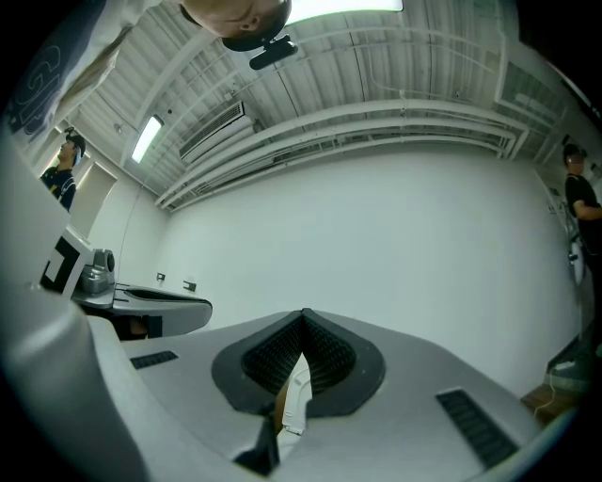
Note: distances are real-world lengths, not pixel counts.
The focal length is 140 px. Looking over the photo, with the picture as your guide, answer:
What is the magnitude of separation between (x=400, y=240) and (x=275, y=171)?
157.5 centimetres

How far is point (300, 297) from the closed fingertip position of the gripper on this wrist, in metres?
0.893

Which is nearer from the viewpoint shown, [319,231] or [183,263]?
[319,231]

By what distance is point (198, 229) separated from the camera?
183.3 centimetres

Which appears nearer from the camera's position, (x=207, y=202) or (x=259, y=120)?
(x=259, y=120)

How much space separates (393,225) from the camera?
907 millimetres

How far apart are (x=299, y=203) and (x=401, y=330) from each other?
1236 millimetres

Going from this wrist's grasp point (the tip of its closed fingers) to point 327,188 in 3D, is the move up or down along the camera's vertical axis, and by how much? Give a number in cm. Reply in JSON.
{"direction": "up", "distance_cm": 53.2}

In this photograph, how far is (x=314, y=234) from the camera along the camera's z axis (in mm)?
1106

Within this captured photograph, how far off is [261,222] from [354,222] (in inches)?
34.04

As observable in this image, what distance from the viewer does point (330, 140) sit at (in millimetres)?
1298

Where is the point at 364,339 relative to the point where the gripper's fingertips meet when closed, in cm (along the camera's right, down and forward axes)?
(4.1, 0.1, -4.2)

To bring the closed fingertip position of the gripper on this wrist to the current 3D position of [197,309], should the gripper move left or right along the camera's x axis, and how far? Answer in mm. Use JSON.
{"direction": "left", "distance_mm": 100}

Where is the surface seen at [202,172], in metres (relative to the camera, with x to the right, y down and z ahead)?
(-1.471, -0.998, 1.729)

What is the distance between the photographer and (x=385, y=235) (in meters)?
0.901

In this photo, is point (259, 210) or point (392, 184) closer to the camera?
point (392, 184)

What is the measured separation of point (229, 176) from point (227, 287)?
60.23 inches

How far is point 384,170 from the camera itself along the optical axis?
1.128 meters

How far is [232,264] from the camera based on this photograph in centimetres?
128.7

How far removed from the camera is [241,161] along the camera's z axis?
1472 millimetres

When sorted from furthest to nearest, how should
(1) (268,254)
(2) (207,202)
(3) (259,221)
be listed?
(2) (207,202), (3) (259,221), (1) (268,254)

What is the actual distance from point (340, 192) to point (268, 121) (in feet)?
3.894

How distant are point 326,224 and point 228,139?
144.1 centimetres

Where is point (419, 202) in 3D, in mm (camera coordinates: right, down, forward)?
(897, -288, 891)

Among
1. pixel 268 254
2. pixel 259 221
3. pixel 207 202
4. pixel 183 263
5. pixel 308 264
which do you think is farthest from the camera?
pixel 207 202

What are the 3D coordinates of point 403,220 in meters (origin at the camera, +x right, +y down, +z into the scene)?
(0.719, -0.141, 0.893)

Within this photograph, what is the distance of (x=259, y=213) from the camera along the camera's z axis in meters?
1.451
